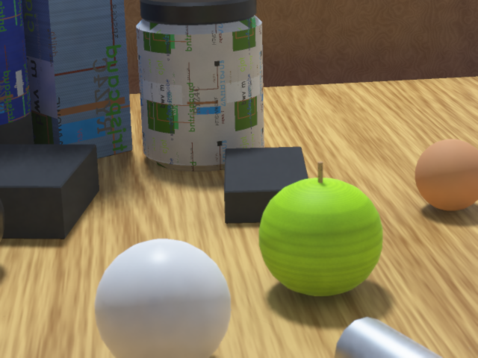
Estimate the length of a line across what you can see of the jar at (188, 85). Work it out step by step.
Real span ≈ 8.4 cm
Edge pixels: (140, 86), (262, 84)
Span in the image = √((262 − 140)² + (86 − 84)²) = 122 px
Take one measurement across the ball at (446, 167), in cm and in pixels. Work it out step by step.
Real span ≈ 4.1 cm
Edge pixels: (446, 139), (446, 209)
Span in the image = 209 − 139 = 70 px
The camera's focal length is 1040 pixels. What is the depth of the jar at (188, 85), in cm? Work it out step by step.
Depth = focal length × real span ÷ span in the image = 1040 × 8.4 ÷ 122 = 71.6 cm
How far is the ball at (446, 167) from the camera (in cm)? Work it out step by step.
Depth = focal length × real span ÷ span in the image = 1040 × 4.1 ÷ 70 = 60.9 cm
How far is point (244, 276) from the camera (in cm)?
53.5
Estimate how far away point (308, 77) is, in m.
1.073
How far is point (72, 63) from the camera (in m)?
0.718
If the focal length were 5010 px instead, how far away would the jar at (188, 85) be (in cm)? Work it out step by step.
Depth = focal length × real span ÷ span in the image = 5010 × 8.4 ÷ 122 = 345.0 cm
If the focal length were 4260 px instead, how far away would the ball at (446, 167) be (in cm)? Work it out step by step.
Depth = focal length × real span ÷ span in the image = 4260 × 4.1 ÷ 70 = 249.5 cm
